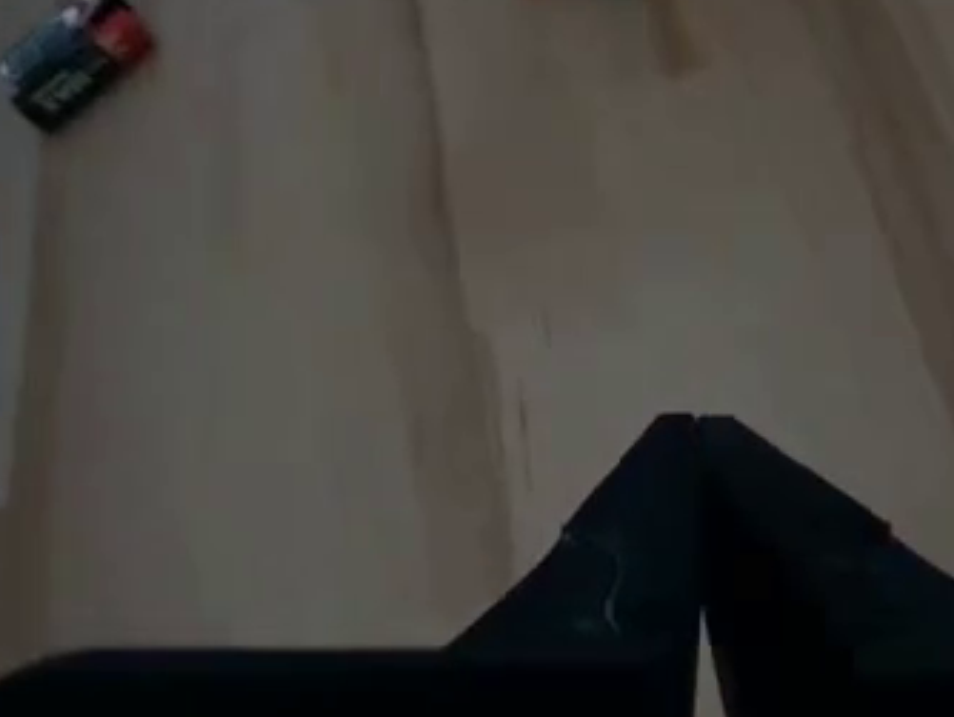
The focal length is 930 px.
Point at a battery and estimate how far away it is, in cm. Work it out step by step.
Pixel: (87, 47)
Opposite edges: (14, 106), (131, 9)
Size in the image = sqrt((131 - 14)**2 + (106 - 9)**2) = 152 px
Real size ~ 5.0 cm
Distance from the camera = focal length * real size / size in the image = 930 * 5.0 / 152 = 30.6 cm
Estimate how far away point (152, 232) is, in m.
0.29
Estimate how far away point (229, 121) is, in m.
0.30
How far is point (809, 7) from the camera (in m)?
0.28
